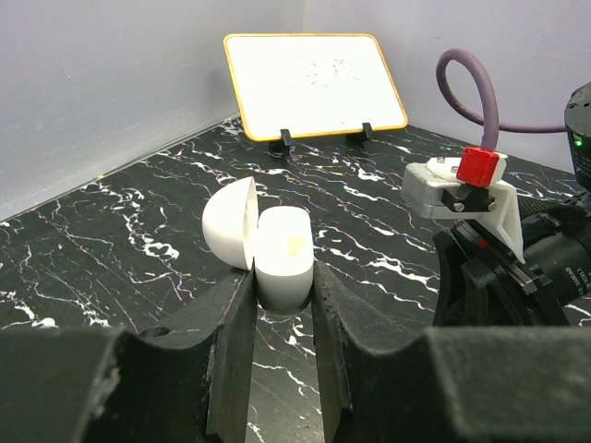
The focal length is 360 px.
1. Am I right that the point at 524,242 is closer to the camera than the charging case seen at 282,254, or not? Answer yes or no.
no
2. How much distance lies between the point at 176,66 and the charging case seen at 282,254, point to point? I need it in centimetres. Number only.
56.5
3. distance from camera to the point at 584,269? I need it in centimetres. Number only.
22.0
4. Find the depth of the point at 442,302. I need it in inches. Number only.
10.9
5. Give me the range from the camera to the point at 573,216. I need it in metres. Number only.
0.225
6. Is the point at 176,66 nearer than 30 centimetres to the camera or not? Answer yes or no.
no
